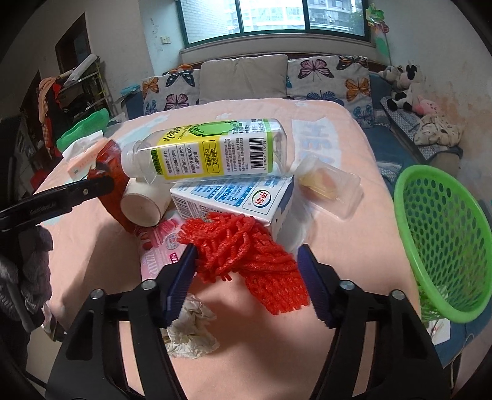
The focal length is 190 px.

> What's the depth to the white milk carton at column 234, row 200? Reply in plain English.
The camera sees the white milk carton at column 234, row 200 at a depth of 6in.
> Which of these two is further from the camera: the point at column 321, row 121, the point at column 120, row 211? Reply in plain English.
Measured from the camera, the farther of the point at column 321, row 121 and the point at column 120, row 211 is the point at column 321, row 121.
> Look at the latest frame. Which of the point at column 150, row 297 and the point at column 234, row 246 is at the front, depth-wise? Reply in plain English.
The point at column 150, row 297 and the point at column 234, row 246 differ in depth, and the closer of them is the point at column 150, row 297.
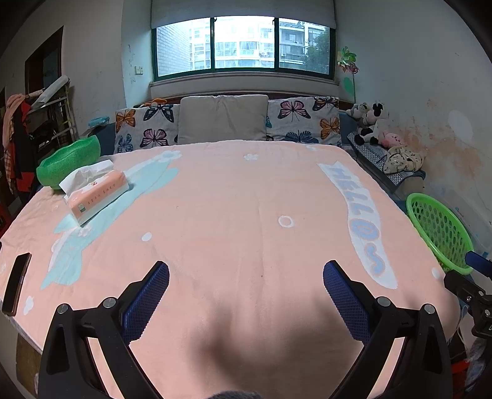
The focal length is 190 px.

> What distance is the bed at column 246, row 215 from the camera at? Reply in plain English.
The depth of the bed at column 246, row 215 is 13in.
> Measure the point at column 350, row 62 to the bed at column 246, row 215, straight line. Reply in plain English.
As the crow flies, the point at column 350, row 62 to the bed at column 246, row 215 is 64in.
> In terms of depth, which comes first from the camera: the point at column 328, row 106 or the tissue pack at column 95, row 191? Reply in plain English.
For the point at column 328, row 106 versus the tissue pack at column 95, row 191, closer to the camera is the tissue pack at column 95, row 191.
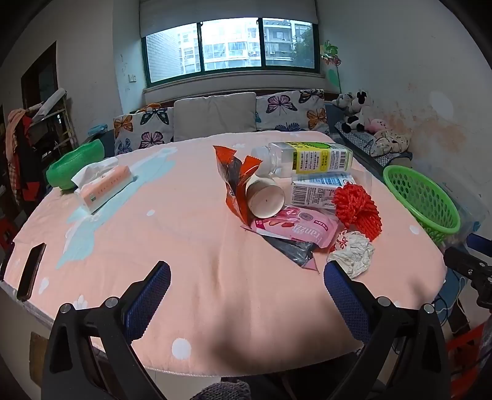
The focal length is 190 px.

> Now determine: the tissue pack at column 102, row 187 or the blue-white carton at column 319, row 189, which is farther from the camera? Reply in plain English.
Between the blue-white carton at column 319, row 189 and the tissue pack at column 102, row 187, the one that lies farther from the camera is the tissue pack.
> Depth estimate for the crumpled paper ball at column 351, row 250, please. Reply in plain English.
The range from the camera to the crumpled paper ball at column 351, row 250 is 7in.
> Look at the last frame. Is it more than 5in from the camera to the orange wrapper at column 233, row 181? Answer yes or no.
yes
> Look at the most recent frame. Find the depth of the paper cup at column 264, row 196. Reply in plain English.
From where the picture was taken, the paper cup at column 264, row 196 is about 10in away.
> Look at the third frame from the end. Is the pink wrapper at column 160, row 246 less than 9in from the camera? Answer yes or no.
yes
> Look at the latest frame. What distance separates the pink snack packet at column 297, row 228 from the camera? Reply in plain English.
In camera coordinates, the pink snack packet at column 297, row 228 has a depth of 9in.
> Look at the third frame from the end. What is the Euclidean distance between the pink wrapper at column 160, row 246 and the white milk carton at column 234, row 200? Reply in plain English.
The real-world distance between the pink wrapper at column 160, row 246 and the white milk carton at column 234, row 200 is approximately 3in.
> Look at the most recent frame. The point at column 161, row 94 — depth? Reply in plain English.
From the lens, the point at column 161, row 94 is about 66in away.
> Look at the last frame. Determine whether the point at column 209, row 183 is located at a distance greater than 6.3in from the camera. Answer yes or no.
yes
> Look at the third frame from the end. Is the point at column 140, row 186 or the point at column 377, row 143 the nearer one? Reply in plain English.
Comparing the point at column 140, row 186 with the point at column 377, row 143, the nearer to the camera is the point at column 140, row 186.
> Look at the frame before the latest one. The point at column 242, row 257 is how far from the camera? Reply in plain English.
Measured from the camera, the point at column 242, row 257 is 10in away.
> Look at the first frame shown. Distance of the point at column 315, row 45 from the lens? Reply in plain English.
The camera is separated from the point at column 315, row 45 by 51in.
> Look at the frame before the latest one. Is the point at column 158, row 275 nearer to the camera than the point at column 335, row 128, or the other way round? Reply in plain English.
In the depth comparison of the point at column 335, row 128 and the point at column 158, row 275, the closer one is the point at column 158, row 275.
